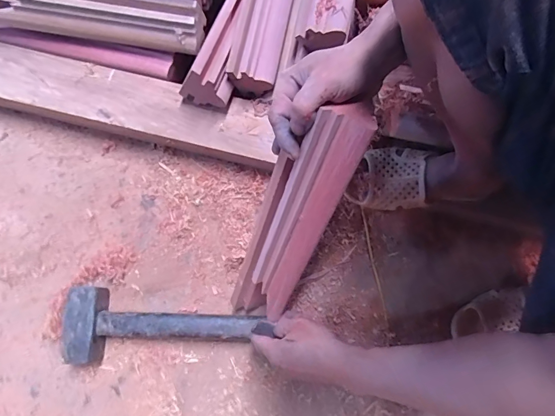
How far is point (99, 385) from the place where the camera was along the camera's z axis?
24.21 inches

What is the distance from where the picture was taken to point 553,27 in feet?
0.741

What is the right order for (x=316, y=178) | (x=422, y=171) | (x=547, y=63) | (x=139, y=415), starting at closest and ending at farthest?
(x=547, y=63), (x=316, y=178), (x=422, y=171), (x=139, y=415)

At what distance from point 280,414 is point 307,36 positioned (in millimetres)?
590

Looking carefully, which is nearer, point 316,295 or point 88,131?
point 316,295

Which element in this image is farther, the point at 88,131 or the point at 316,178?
the point at 88,131

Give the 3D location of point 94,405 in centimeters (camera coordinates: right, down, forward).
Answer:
(-29.3, 31.8, 61.3)

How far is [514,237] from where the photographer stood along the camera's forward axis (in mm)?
631

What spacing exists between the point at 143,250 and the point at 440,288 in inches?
20.48

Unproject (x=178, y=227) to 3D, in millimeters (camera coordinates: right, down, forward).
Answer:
(-173, 34, 661)

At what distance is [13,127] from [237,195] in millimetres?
438

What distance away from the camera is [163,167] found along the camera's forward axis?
0.677 metres

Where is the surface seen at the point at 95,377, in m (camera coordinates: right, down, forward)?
(-0.294, 0.274, 0.617)

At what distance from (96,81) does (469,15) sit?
0.612 metres

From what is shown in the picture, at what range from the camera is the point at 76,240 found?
26.13 inches

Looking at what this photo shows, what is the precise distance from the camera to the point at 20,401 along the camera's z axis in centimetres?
62.1

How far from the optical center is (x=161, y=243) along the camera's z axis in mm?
658

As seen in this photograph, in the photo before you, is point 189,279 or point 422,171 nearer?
point 422,171

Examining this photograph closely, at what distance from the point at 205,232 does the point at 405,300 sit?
36.6 centimetres

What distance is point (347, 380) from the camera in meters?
0.390

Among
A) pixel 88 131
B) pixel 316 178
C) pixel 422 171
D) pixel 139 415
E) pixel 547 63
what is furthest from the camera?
pixel 88 131

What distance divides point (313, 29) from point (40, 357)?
2.218 ft

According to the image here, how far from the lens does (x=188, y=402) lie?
0.607m
